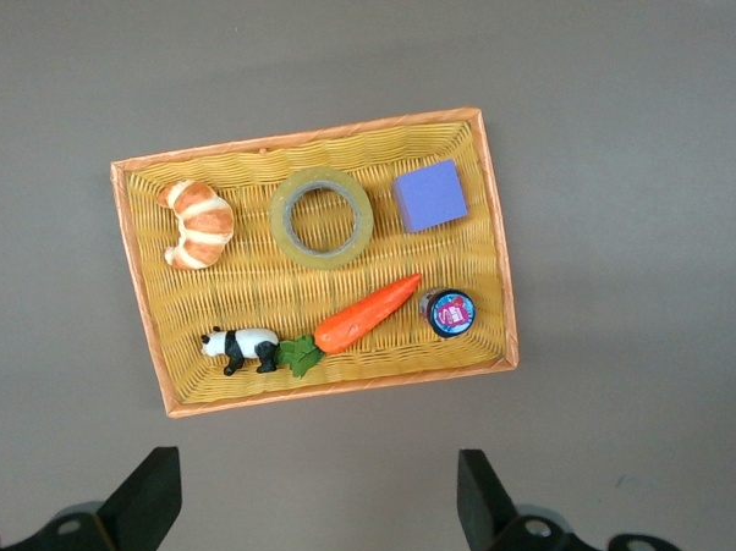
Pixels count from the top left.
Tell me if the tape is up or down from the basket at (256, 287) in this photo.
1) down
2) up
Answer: 2) up
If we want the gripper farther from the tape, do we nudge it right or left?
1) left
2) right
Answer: 2) right
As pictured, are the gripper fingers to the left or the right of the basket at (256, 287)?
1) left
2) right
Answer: 2) right
